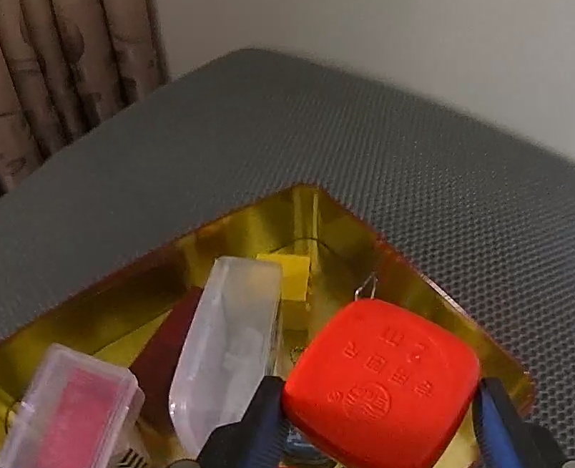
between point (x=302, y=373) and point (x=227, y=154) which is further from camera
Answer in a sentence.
Ranking point (x=302, y=373) and point (x=227, y=154) by depth, the farther comes out as point (x=227, y=154).
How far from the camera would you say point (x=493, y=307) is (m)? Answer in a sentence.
From the lens, point (x=493, y=307) is about 0.221 m away.
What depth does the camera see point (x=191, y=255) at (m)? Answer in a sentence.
The distance from the camera to point (x=191, y=255) is 0.259 m.
